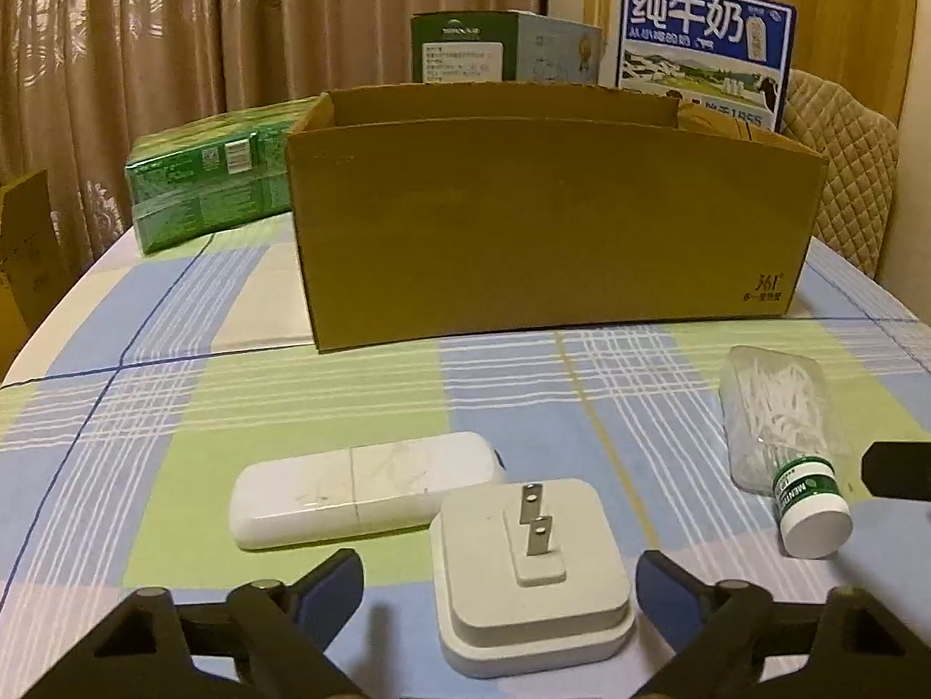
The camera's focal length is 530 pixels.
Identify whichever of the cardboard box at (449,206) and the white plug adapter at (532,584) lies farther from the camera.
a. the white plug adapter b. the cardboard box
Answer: b
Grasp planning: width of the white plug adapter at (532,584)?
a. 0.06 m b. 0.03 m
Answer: a
